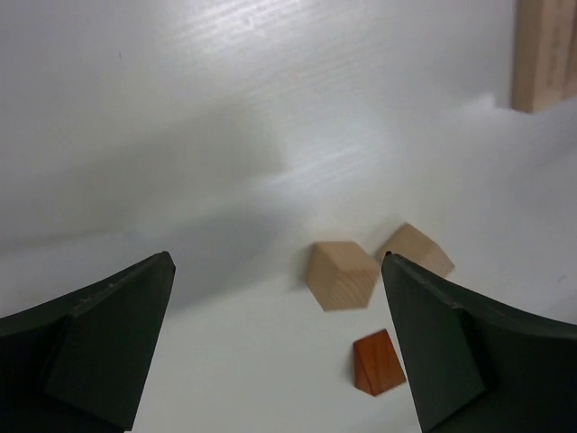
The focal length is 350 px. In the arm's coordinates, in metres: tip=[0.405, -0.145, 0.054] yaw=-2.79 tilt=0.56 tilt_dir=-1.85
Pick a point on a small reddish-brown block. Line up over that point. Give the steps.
Small reddish-brown block: pixel (380, 373)
Spot straight below the gripper: (249, 219)
Gap right in the image ≈ 0.090 m
Gap up in the image ≈ -0.138 m
Image right, in the arm's axes = (cos(yaw), sin(yaw)) = (cos(-2.79), sin(-2.79)) = (-0.939, -0.344)
Image up, in the arm's axes = (-sin(yaw), cos(yaw)) = (0.344, -0.939)
Move = gap right · image right + gap up · image up = 0.090 · (-0.939, -0.344) + (-0.138) · (0.344, -0.939) = (-0.132, 0.099) m
Goal = tip + move = (0.405, -0.145) + (-0.132, 0.099) = (0.273, -0.046) m
Distance to move = √((-0.132)² + 0.099²) = 0.165 m
Lined up before the move (within 0.02 m)? 0.165 ≥ 0.02, so no
